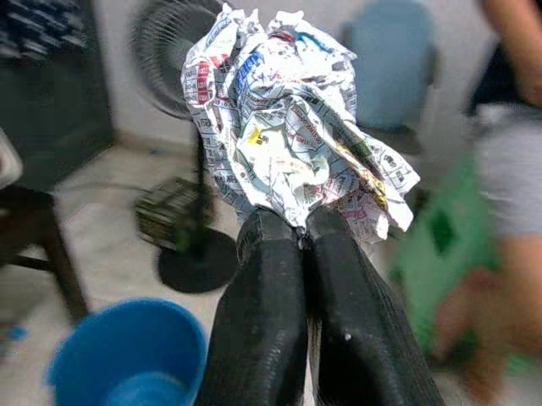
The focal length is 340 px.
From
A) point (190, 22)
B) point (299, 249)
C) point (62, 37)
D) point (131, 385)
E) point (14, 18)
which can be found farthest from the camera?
point (62, 37)

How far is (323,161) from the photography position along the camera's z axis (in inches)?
3.81

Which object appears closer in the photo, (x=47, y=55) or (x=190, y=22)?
(x=190, y=22)

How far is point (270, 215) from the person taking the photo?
0.085 m

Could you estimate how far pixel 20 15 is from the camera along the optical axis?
3.128 ft

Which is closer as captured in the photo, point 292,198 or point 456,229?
point 292,198

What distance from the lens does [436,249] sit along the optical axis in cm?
91.2

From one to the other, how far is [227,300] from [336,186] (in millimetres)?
47

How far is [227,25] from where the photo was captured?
0.112m

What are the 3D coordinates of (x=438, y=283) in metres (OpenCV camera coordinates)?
(0.428, 0.212, 0.875)

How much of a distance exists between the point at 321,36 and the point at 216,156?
2.37 inches

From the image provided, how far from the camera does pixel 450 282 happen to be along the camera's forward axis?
2.779ft

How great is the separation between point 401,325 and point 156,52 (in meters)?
0.762

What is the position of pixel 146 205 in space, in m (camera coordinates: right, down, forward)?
(-0.393, 0.017, 1.096)

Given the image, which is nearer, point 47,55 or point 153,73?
point 153,73

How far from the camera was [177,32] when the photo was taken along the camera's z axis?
0.688 metres

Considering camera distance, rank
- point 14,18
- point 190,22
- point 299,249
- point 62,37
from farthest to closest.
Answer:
point 62,37, point 14,18, point 190,22, point 299,249

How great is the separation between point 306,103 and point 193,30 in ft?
2.244

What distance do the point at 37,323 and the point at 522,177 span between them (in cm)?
113.2

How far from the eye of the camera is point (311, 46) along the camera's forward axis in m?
0.119

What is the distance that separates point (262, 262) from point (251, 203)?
2.7 cm

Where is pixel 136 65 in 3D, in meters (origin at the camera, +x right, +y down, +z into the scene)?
(-0.272, -0.276, 0.703)

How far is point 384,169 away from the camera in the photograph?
94mm
